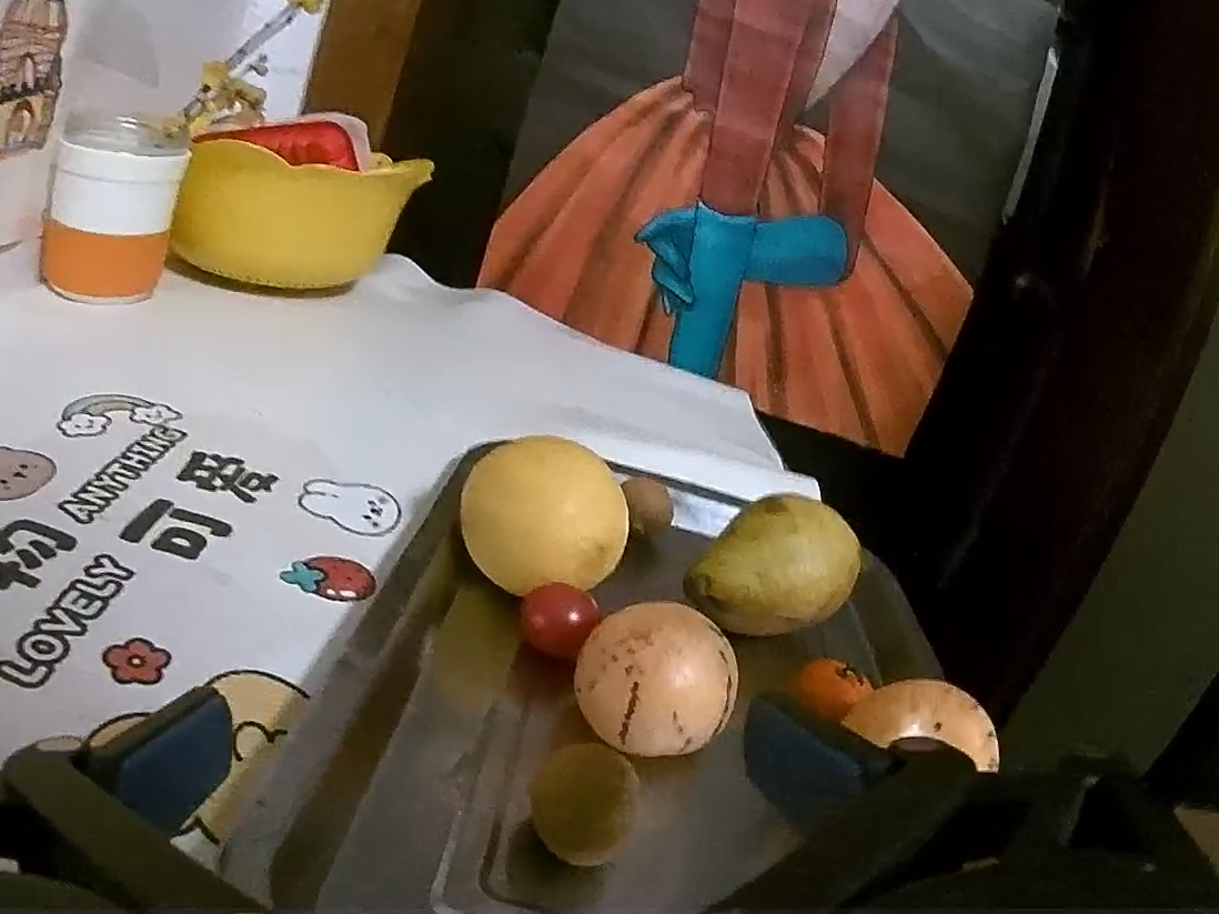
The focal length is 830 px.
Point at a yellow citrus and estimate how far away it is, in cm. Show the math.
Location: (543, 528)
Endpoints: (458, 520), (628, 508)
Span in the image = sqrt((628 - 458)^2 + (520 - 508)^2) = 170 px
Actual span ≈ 5.8 cm
Distance from the camera = focal length * actual span / span in the image = 830 * 5.8 / 170 = 28.3 cm
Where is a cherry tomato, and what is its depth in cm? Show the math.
Location: (560, 620)
Endpoints: (533, 649), (575, 588)
Span in the image = sqrt((575 - 533)^2 + (649 - 588)^2) = 74 px
Actual span ≈ 2.3 cm
Distance from the camera = focal length * actual span / span in the image = 830 * 2.3 / 74 = 25.8 cm
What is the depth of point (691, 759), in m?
0.231
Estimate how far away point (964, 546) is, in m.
1.001
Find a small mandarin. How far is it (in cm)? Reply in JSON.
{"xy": [832, 683], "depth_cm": 24.1}
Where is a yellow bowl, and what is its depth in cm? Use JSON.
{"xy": [293, 214], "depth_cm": 49.1}
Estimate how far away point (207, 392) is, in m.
0.375
